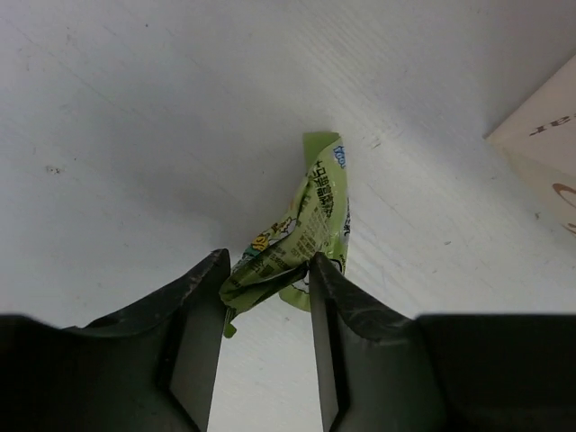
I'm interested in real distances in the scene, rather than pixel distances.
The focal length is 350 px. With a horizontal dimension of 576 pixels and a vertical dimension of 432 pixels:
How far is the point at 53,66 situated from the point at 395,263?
0.577 ft

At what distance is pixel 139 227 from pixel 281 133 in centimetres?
8.2

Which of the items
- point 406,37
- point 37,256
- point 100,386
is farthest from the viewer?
point 37,256

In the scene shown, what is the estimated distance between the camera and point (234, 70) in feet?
0.462

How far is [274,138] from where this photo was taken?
15.3 cm

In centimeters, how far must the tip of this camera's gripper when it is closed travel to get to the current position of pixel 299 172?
4.1

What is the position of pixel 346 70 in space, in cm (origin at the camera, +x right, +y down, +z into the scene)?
(2.6, -6.0, 14.1)

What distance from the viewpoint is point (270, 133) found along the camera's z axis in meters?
0.152

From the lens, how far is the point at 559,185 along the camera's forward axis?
123 mm

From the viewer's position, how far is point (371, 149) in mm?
155

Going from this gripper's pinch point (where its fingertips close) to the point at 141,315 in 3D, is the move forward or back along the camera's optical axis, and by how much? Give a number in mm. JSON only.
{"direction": "back", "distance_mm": 70}

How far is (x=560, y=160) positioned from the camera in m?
0.114

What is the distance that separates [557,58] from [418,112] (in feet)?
0.183

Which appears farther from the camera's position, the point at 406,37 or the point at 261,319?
the point at 261,319

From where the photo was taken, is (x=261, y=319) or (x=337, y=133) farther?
(x=261, y=319)

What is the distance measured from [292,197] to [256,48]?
0.064 m

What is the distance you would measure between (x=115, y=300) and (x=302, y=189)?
0.121 m

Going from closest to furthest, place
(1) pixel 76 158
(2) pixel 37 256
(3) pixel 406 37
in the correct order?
(3) pixel 406 37 → (1) pixel 76 158 → (2) pixel 37 256

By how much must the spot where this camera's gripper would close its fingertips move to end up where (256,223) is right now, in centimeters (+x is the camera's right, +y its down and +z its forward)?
(-0.7, -1.5, 2.0)

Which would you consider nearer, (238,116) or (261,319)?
(238,116)

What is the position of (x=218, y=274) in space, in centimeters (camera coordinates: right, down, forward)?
(-2.2, 1.9, 12.1)

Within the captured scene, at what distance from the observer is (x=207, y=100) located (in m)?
0.146

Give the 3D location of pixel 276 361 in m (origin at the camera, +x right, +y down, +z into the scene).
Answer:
(-0.003, 0.084, 0.209)

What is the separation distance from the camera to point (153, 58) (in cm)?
13.9

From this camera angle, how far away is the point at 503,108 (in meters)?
0.147

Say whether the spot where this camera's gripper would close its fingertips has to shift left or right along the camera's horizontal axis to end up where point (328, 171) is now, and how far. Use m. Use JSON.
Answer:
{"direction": "right", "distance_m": 0.025}

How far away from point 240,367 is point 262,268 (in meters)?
0.103
